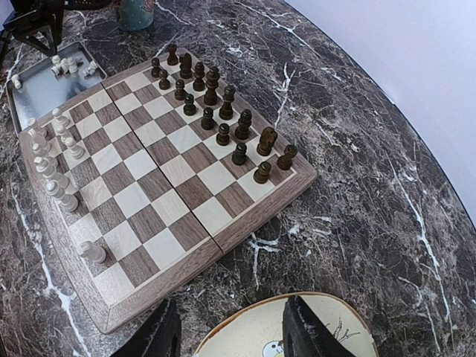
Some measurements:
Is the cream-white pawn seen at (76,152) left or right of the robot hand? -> left
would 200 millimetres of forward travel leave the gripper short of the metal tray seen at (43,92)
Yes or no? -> yes
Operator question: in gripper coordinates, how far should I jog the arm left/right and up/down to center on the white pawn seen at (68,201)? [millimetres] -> left 165, down 29
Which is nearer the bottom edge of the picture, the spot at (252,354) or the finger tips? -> the spot at (252,354)
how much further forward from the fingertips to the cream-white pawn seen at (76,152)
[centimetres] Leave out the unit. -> 18.0
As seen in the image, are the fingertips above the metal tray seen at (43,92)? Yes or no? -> no
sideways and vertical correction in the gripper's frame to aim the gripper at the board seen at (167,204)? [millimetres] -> left 64, down 43
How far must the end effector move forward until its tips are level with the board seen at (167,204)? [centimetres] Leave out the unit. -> 15.2
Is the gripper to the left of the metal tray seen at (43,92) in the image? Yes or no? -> no
